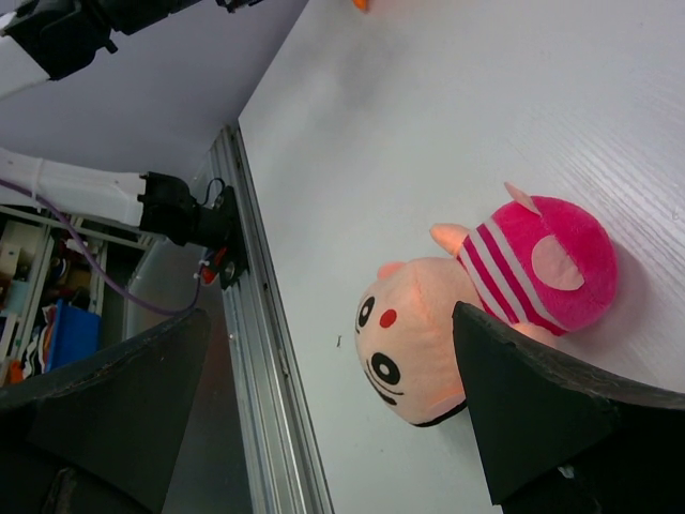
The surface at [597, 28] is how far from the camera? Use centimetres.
approx. 30.4 centimetres

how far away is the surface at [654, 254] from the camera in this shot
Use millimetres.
approx. 242 millimetres

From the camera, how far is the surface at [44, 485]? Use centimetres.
approx. 6.8 centimetres

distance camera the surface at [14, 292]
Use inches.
approx. 81.9 inches

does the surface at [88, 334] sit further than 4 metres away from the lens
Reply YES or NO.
NO

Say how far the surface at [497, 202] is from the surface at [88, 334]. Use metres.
approx. 2.022 metres

